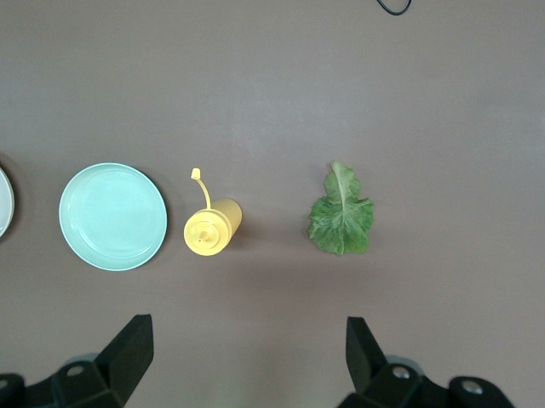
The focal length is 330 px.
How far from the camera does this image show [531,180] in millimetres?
583

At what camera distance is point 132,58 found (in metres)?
0.58

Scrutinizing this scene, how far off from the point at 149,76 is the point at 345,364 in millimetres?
651

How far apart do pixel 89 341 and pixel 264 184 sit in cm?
46.9

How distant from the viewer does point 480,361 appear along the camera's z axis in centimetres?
62.8

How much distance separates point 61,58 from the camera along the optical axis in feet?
1.91

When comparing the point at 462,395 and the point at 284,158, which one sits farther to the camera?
the point at 284,158

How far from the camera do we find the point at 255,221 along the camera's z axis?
61.0 cm

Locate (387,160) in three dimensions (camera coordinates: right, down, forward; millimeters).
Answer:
(203, -81, 588)

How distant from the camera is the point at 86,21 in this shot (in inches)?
22.56

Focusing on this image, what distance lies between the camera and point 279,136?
589 mm

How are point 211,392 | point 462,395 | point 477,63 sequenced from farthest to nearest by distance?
point 211,392, point 477,63, point 462,395

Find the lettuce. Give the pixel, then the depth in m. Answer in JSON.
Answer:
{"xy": [340, 215], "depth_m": 0.588}

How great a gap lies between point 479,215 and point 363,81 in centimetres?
32.2

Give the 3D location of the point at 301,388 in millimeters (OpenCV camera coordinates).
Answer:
(54, 363, 649)

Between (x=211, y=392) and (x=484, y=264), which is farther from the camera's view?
(x=211, y=392)

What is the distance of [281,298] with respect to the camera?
626 mm

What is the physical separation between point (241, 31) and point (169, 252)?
0.42 metres
